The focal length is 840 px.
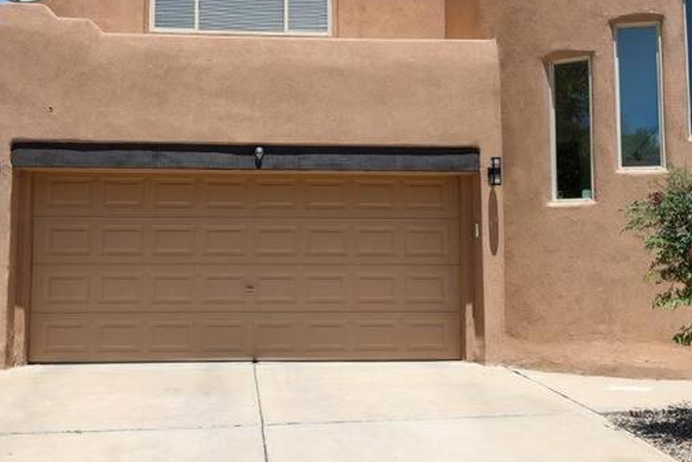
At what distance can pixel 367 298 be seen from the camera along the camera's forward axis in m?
10.5

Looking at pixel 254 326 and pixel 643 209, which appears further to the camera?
pixel 254 326

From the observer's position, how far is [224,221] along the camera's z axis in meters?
10.3

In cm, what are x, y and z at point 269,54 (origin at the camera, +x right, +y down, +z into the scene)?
(-94, -216, 1013)

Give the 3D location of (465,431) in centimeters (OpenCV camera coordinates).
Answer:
(99, 167, 727)

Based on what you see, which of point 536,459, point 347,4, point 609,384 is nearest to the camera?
point 536,459

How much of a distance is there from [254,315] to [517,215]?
11.2 feet

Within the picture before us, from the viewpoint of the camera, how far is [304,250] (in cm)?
1040

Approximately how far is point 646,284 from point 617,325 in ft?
1.87

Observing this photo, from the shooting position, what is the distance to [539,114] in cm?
1031

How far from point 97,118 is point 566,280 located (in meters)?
5.79

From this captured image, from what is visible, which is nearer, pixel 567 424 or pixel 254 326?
pixel 567 424

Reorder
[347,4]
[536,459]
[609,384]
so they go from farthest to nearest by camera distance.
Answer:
[347,4], [609,384], [536,459]

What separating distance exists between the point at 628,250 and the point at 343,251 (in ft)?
10.8

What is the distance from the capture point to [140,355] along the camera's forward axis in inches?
395

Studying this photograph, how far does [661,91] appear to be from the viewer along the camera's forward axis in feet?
32.8

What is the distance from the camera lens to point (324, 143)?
33.2 ft

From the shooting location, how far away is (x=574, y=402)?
27.6ft

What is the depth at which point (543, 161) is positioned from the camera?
10.3 metres

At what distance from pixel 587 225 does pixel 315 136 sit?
333 cm

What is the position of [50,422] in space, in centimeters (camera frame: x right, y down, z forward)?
(-260, 168, 735)

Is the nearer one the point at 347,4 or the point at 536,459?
the point at 536,459

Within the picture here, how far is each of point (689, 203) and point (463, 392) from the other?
117 inches
